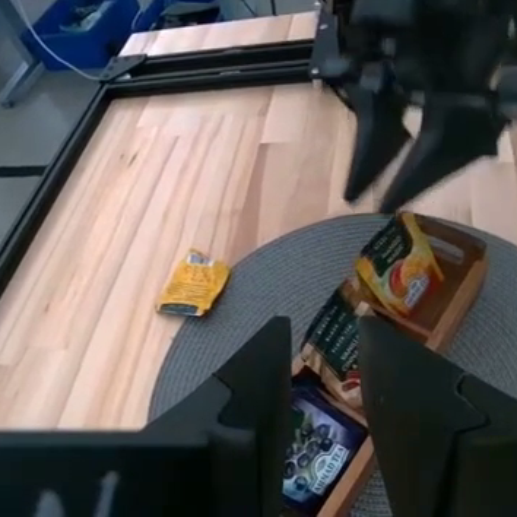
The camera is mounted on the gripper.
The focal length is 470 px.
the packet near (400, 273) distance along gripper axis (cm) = 23.5
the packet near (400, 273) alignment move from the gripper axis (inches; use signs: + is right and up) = [+3.1, -3.0]
